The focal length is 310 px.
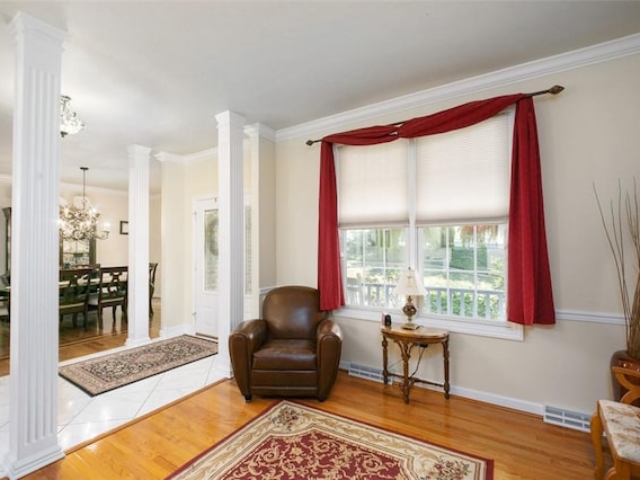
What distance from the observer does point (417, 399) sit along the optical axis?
2773 millimetres

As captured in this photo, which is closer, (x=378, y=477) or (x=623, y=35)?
(x=378, y=477)

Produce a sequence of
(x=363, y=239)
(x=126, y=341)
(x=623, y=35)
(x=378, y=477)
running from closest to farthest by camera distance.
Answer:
(x=378, y=477)
(x=623, y=35)
(x=363, y=239)
(x=126, y=341)

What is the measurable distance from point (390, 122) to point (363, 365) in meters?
2.55

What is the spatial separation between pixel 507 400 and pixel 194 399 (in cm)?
271

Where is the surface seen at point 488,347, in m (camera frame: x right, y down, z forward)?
(1.45, 0.93, 2.69)

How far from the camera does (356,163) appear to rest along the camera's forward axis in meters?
3.37

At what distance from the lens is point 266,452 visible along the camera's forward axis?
204 centimetres

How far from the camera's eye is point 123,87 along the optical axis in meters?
2.77

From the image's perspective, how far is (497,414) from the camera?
251 centimetres

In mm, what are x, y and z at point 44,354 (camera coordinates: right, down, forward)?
(-1731, 717, 1924)

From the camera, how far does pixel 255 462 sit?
1.94 m

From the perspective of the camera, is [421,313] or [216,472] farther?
[421,313]

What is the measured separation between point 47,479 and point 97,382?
142 centimetres

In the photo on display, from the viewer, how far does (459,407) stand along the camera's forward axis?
2624 millimetres

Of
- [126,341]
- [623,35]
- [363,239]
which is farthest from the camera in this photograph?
[126,341]

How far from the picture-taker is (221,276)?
133 inches

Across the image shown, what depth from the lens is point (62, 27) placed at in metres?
2.00

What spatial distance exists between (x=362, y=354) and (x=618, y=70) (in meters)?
3.16

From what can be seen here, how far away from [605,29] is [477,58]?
30.5 inches

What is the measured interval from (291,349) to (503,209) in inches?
86.3

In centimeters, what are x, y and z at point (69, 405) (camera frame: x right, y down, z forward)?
(-217, 142, 265)
